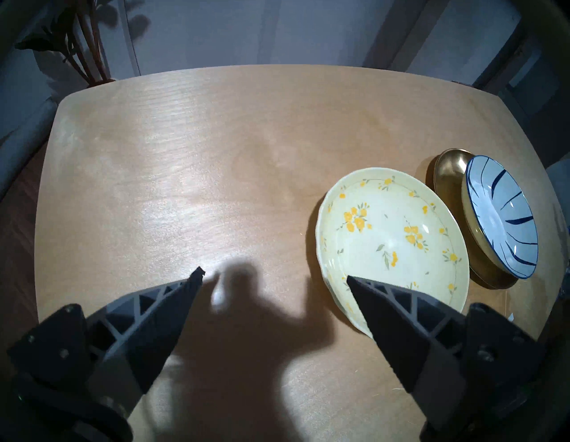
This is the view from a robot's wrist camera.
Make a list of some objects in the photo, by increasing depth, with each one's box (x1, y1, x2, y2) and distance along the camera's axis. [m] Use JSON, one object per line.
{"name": "yellow floral plate", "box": [316, 168, 469, 337], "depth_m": 0.239}
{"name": "gold metal tray", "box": [433, 149, 518, 289], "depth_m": 0.313}

